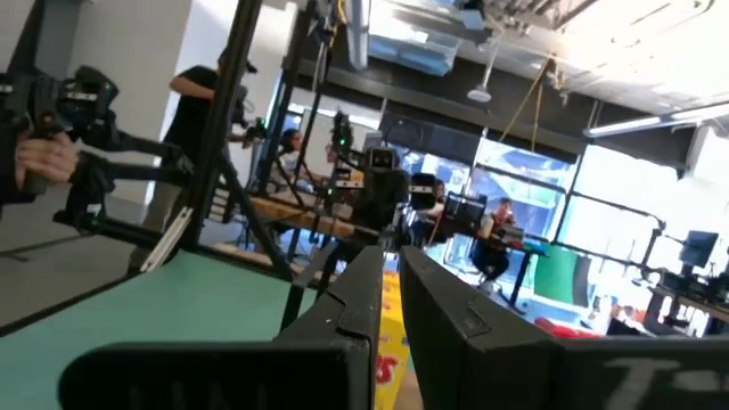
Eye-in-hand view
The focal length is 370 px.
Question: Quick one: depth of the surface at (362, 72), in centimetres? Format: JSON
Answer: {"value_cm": 460.8}

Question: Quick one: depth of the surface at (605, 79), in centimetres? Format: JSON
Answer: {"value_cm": 406.4}

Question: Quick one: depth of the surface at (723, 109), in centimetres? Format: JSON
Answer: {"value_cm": 366.9}

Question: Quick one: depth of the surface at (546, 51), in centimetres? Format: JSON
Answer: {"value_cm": 397.4}

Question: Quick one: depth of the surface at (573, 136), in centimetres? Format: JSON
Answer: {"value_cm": 454.6}

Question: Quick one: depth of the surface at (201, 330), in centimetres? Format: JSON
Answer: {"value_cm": 49.4}

